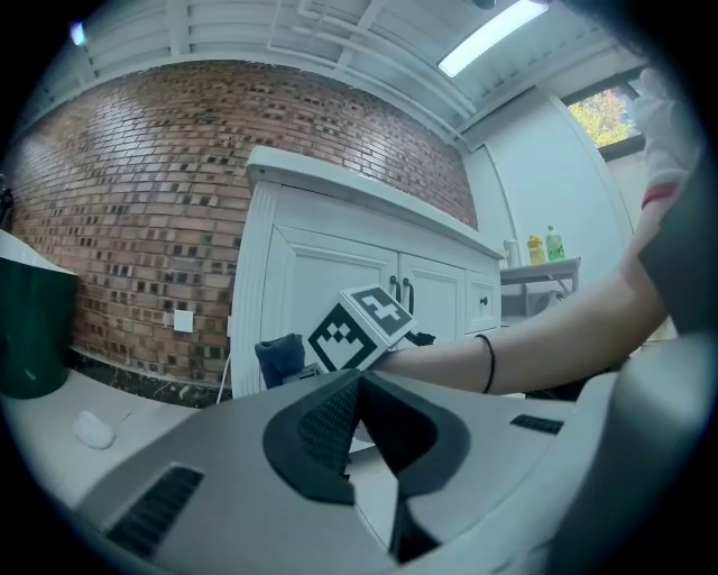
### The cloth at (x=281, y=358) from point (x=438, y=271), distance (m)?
It comes to 0.471 metres.

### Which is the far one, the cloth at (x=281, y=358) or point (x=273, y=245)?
Point (x=273, y=245), I'd say.

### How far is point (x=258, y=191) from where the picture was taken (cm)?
I'd estimate 29.5 centimetres.

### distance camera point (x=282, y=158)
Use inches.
About 10.7 inches.

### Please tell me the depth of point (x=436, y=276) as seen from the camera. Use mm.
I'd estimate 485 millimetres.

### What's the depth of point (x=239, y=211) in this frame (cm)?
The camera is 71.0 centimetres from point (x=239, y=211).

